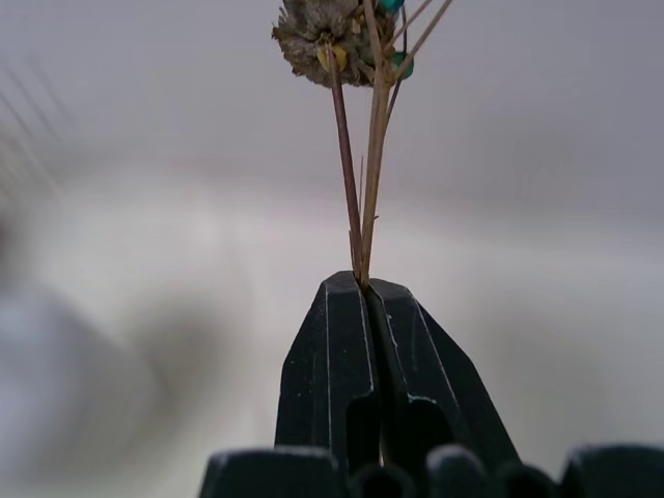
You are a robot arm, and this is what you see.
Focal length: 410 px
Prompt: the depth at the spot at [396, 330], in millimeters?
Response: Maybe 70 millimeters.

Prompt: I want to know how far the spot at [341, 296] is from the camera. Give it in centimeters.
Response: Close to 7.9 centimeters.

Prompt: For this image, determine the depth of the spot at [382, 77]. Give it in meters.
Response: Maybe 0.103 meters.

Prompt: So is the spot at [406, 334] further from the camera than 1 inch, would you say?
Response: yes

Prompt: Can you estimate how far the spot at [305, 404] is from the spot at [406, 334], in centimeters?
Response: I'd say 2.1 centimeters.

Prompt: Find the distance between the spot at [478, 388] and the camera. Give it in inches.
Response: I'd estimate 2.5 inches.

